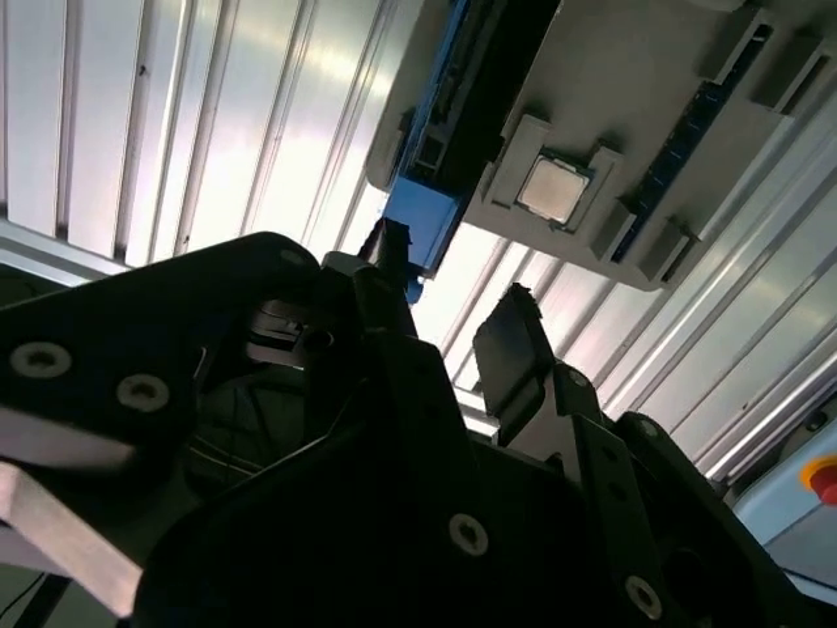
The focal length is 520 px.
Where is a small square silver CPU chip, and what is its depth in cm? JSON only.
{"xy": [553, 189], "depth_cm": 30.4}
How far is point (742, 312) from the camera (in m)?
0.360
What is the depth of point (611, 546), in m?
0.072
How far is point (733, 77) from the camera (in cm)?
25.7
